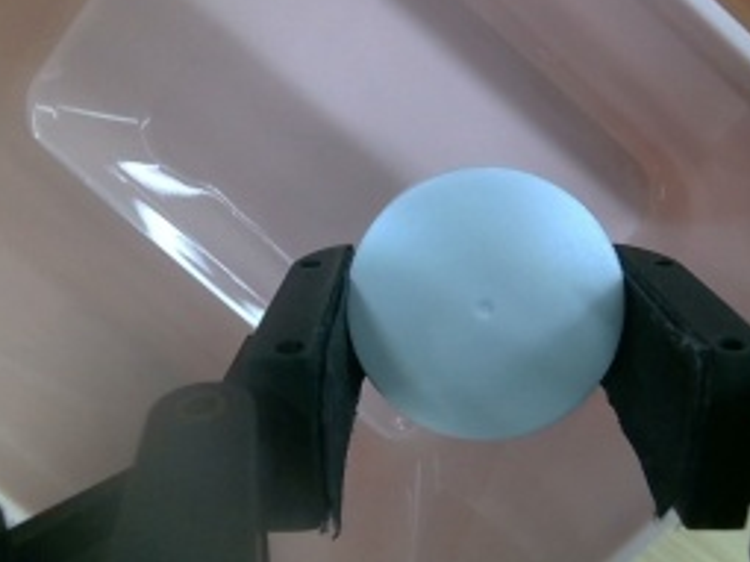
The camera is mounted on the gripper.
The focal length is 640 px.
Q1. Would a ruler show the pale blue round cap as wider than 22mm? True or false?
A1. True

Q2. What's the distance from my viewpoint to the pale blue round cap in mm? Number only.
A2. 90

